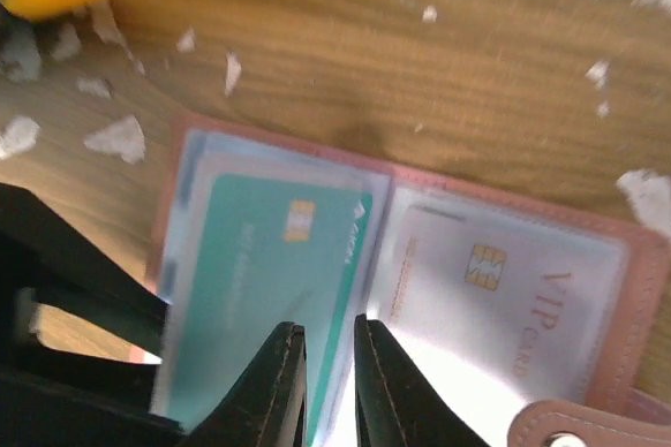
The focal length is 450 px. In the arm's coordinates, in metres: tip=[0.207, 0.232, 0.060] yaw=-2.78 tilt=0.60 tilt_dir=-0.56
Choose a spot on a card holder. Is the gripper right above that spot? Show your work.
Card holder: at (545, 287)
Where the gripper would land: (388, 299)
Error right in the picture ≈ 0.044 m
Error up in the picture ≈ 0.006 m
Picture right, in the arm's axes = (cos(yaw), sin(yaw)) = (cos(-2.78), sin(-2.78)) = (-0.935, -0.354)
Picture up, in the arm's axes = (-sin(yaw), cos(yaw)) = (0.354, -0.935)
Move = error right × picture right + error up × picture up = 0.044 × (-0.935, -0.354) + 0.006 × (0.354, -0.935) = (-0.039, -0.021) m
New position = tip + move = (0.207, 0.232) + (-0.039, -0.021) = (0.168, 0.211) m
Distance to move = √((-0.039)² + (-0.021)²) = 0.044 m
Lined up (within 0.02 m)? 0.044 ≥ 0.02, so no
